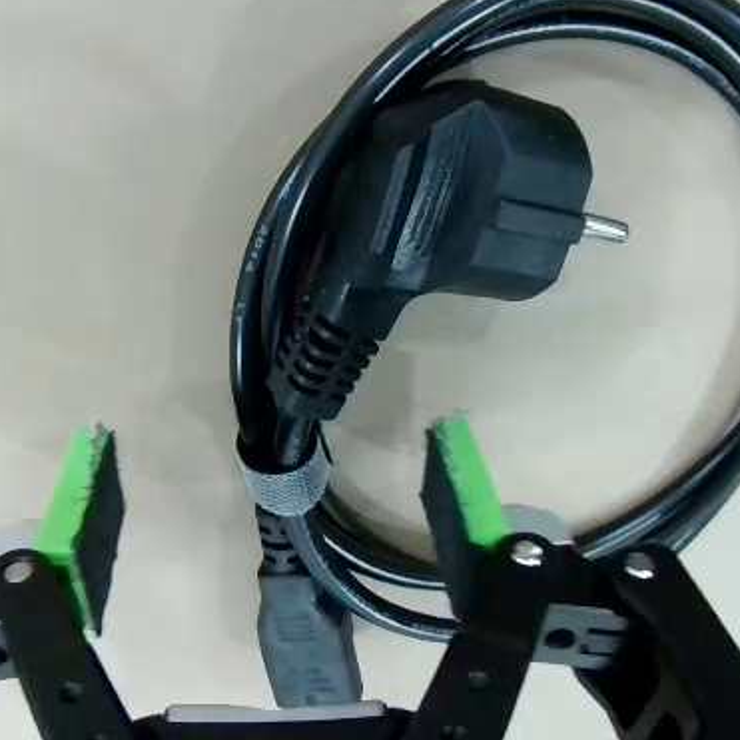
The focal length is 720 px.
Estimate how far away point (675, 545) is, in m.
0.17
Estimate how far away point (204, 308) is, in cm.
14.8
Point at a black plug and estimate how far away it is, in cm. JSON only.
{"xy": [461, 194], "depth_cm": 11.1}
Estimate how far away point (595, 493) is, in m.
0.17
